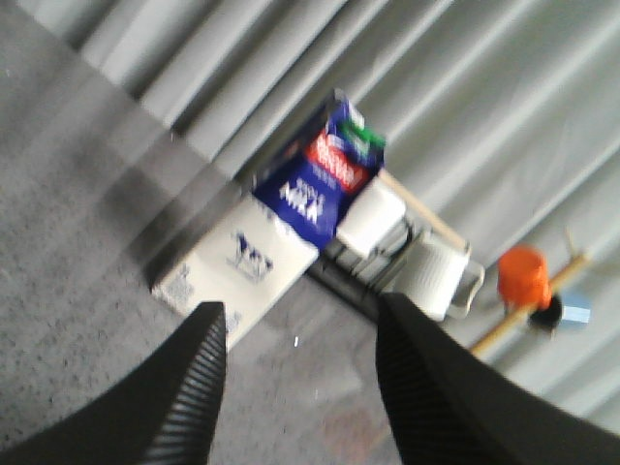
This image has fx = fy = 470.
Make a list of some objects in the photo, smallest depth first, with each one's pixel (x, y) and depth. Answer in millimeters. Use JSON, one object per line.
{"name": "white mug", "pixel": [433, 269], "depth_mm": 668}
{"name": "wooden stick", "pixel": [437, 224], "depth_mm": 744}
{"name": "orange plastic object", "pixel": [523, 279], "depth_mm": 757}
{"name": "wooden stick", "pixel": [578, 262], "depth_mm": 801}
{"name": "white curtain", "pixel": [503, 117], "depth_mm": 809}

